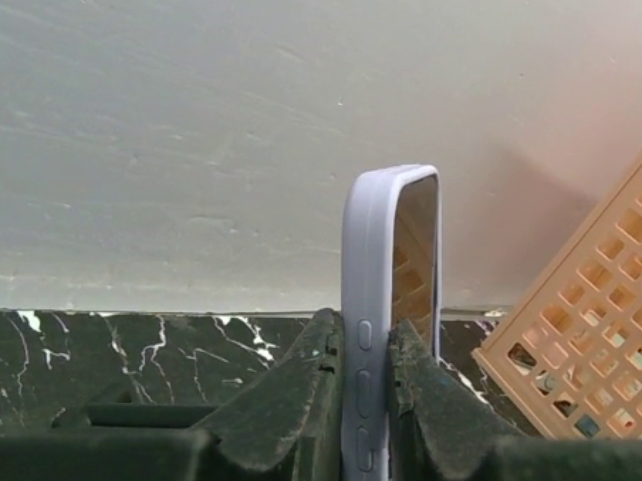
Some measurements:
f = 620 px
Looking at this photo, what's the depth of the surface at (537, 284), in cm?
Approx. 43.9 centimetres
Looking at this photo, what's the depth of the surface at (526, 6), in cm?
Approx. 35.8 centimetres
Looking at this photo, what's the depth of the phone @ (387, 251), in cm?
Approx. 13.6 centimetres
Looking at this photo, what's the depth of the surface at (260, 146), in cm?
Approx. 31.7 centimetres
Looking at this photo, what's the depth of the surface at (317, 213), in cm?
Approx. 37.0 centimetres
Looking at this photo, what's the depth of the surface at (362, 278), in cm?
Approx. 13.6 centimetres
